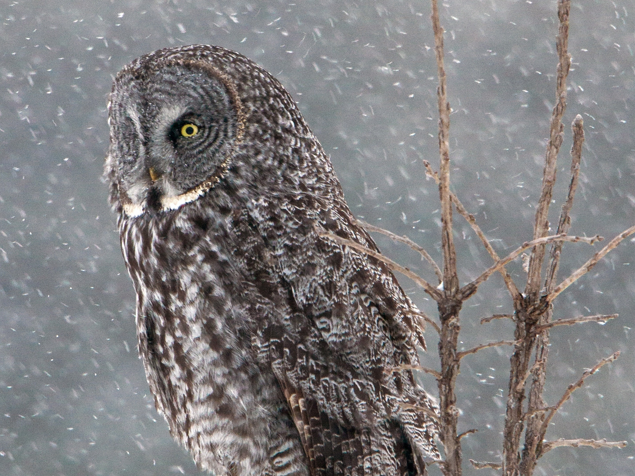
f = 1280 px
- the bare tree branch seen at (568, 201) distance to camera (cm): 114.7
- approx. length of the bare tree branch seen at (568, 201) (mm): 160
